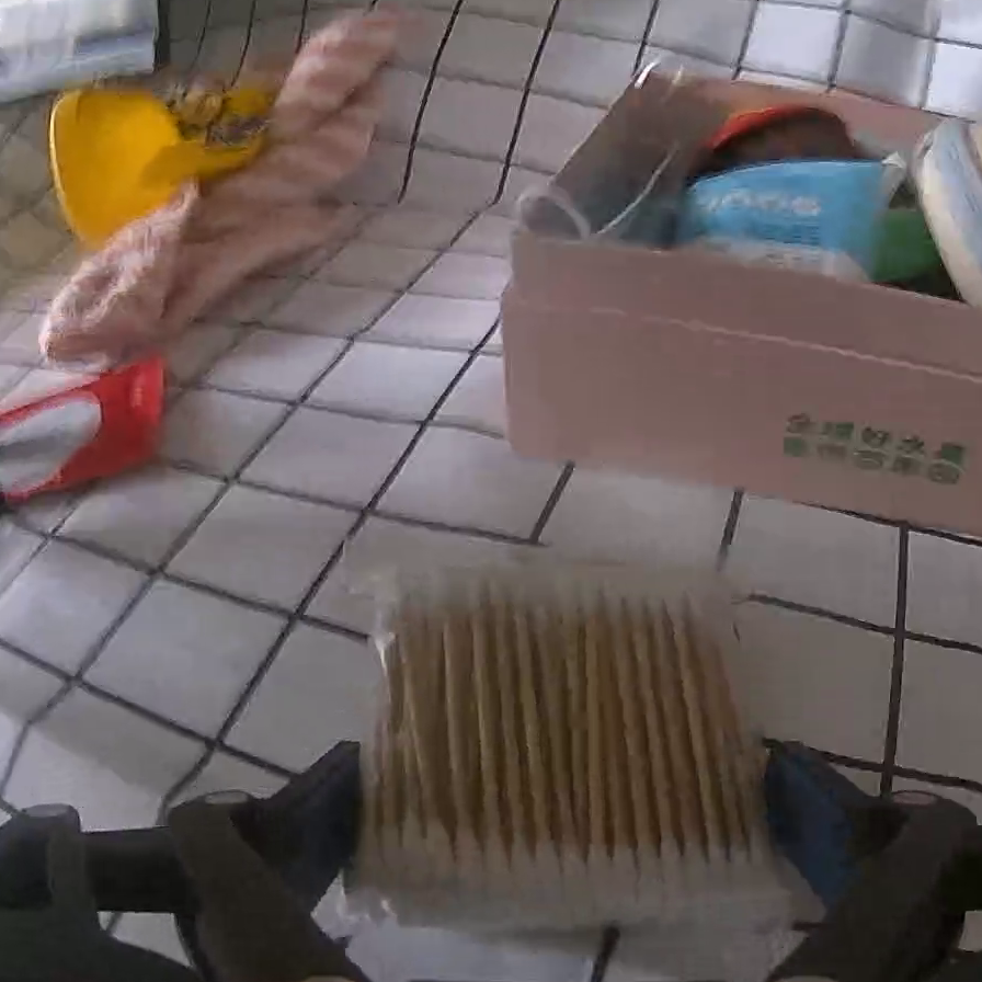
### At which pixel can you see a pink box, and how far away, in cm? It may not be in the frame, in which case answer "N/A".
(864, 419), 20 centimeters

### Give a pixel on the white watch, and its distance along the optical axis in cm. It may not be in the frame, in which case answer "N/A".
N/A

